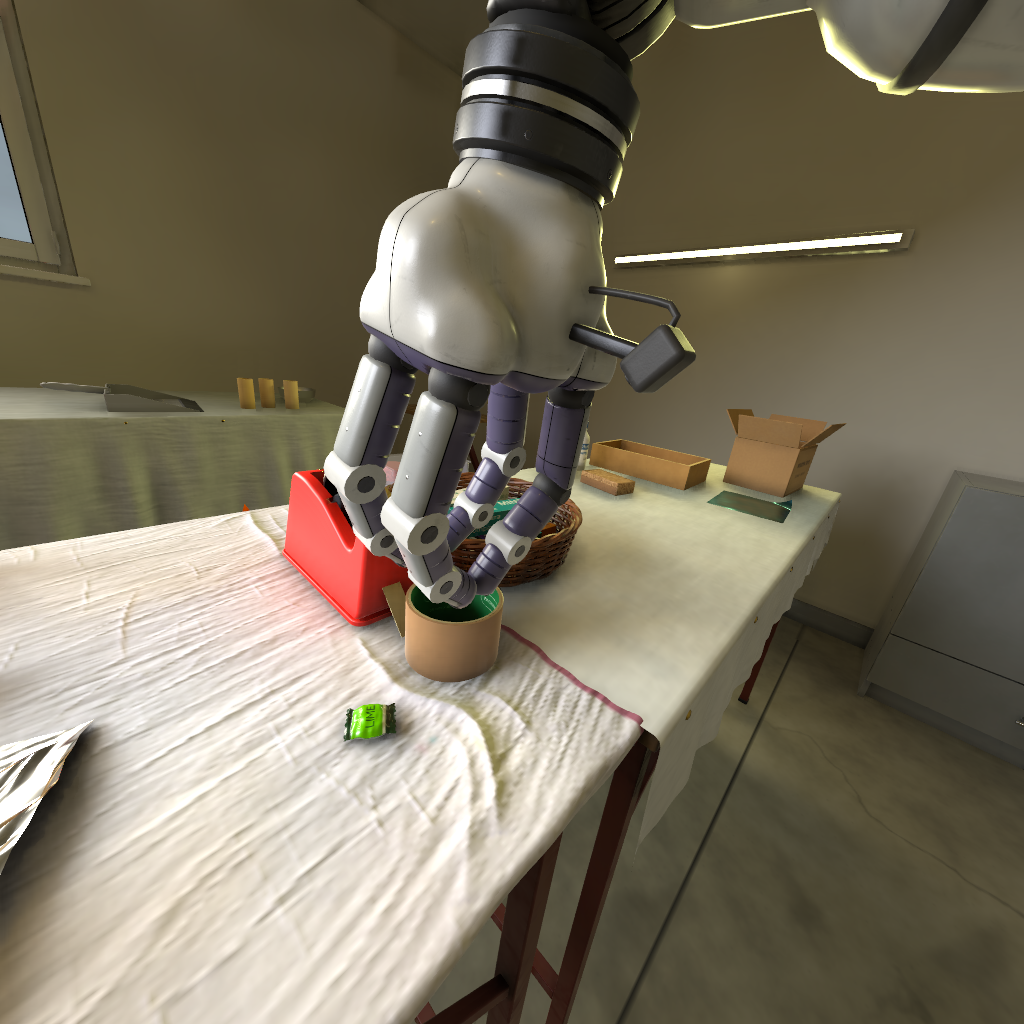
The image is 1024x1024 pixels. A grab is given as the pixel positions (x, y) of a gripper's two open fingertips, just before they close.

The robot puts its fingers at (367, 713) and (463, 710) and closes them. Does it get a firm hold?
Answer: No

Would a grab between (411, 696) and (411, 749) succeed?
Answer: No

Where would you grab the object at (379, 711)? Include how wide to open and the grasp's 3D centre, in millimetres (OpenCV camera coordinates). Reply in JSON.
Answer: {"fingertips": [[335, 731], [404, 720]], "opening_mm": 46, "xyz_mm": [-99, 150, 284]}

